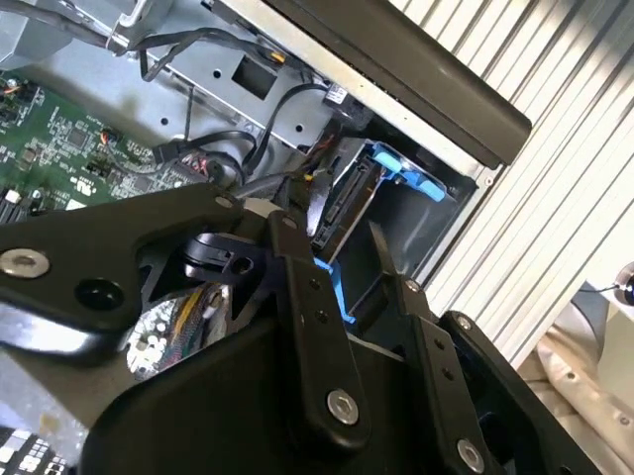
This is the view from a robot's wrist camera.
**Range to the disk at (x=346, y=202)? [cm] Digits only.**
22.6

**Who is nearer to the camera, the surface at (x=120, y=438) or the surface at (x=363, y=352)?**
surface at (x=120, y=438)

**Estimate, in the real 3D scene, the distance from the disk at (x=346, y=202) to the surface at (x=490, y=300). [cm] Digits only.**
29.7

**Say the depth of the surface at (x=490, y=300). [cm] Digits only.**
44.3

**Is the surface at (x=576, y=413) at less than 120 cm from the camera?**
Yes

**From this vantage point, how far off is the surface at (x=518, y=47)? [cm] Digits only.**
36.5

